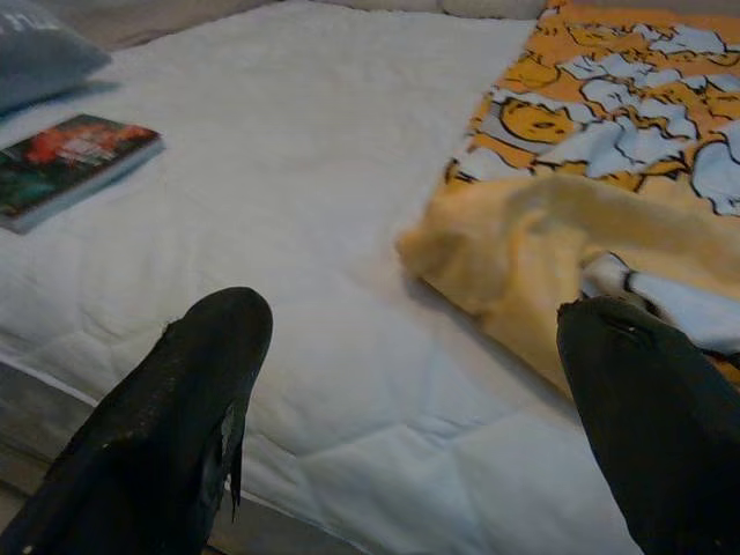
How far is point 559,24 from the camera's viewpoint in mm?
990

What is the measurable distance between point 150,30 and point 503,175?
2.770ft

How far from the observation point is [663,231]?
0.348 m

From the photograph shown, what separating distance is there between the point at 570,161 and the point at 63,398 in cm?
53.0

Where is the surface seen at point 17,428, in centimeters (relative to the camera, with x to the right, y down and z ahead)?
(-37.9, 15.8, 49.8)

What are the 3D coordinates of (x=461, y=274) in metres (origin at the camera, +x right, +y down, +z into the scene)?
(0.059, -0.003, 0.319)

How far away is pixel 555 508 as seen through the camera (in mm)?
282

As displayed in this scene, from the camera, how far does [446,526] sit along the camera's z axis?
0.300 m

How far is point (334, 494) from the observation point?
324 millimetres

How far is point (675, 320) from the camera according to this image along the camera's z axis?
0.266m

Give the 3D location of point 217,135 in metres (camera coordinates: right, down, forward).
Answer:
(-0.202, -0.185, 0.605)

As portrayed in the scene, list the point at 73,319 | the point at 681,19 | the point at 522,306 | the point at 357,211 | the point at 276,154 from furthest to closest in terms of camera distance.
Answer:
the point at 681,19
the point at 276,154
the point at 357,211
the point at 73,319
the point at 522,306

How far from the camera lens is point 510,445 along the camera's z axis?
30.0 cm

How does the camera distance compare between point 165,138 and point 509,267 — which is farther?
point 165,138

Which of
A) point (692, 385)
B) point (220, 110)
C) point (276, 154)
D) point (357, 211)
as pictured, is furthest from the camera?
point (220, 110)

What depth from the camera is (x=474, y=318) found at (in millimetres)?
351

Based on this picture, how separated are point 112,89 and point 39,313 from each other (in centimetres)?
47.2

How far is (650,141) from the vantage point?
557 millimetres

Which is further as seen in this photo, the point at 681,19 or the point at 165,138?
the point at 681,19

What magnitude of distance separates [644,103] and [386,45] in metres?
0.487

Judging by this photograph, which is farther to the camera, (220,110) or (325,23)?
(325,23)

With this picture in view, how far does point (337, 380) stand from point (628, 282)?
0.662 feet

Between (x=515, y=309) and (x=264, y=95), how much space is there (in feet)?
1.880
